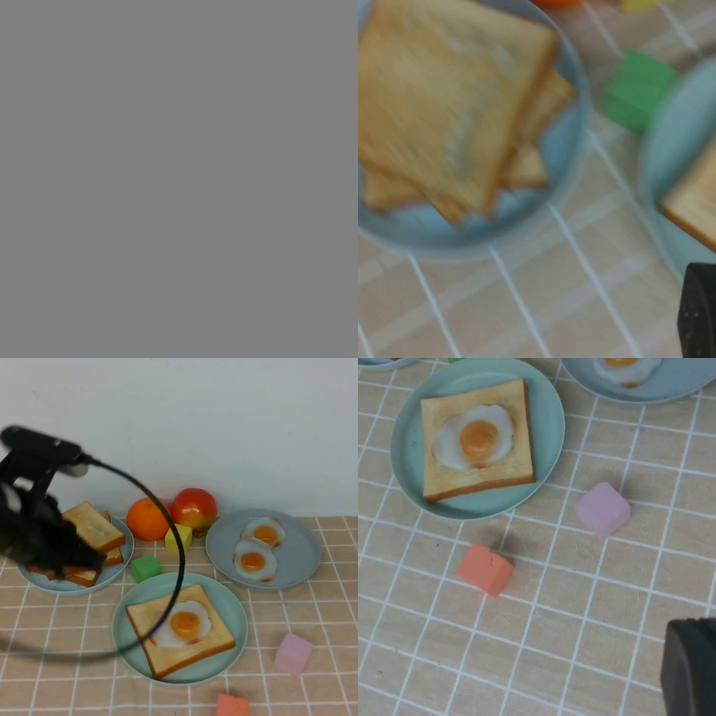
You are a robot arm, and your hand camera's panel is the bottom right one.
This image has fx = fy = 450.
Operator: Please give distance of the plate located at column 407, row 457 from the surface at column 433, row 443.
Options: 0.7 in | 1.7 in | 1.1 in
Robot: 1.7 in
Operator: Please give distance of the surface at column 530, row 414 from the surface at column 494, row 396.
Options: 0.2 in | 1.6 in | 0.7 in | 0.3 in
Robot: 1.6 in
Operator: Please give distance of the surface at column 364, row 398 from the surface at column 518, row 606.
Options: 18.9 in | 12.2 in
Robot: 12.2 in
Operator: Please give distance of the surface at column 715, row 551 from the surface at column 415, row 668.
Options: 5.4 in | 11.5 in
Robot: 11.5 in
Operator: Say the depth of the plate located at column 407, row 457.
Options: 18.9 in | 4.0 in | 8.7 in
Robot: 18.9 in
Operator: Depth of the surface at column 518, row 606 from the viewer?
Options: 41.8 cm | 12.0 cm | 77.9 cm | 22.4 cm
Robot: 41.8 cm
